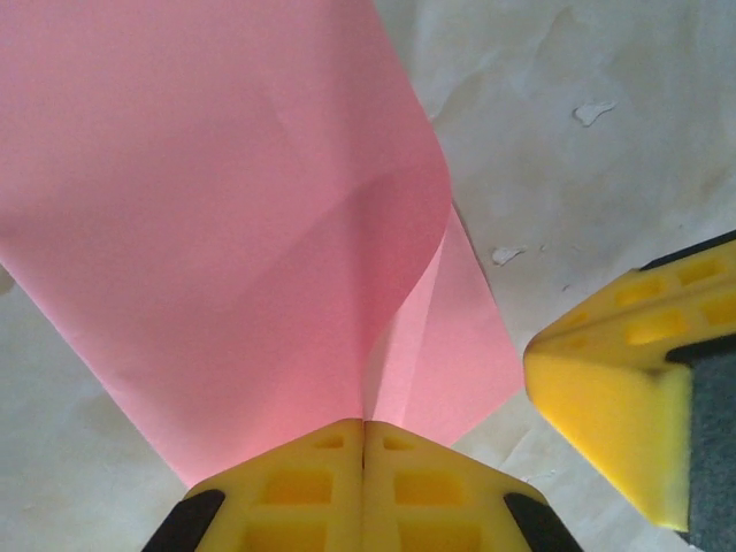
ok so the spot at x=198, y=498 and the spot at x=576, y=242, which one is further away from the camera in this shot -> The spot at x=576, y=242
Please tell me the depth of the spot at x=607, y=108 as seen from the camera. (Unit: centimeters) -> 14.2 cm
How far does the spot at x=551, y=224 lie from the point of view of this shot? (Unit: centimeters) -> 14.2 cm
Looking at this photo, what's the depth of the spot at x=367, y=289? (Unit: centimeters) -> 12.3 cm
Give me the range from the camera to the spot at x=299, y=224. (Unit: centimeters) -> 11.3 cm
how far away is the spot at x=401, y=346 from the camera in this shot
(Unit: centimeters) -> 13.0 cm
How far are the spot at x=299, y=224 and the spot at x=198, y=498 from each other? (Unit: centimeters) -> 6.8 cm
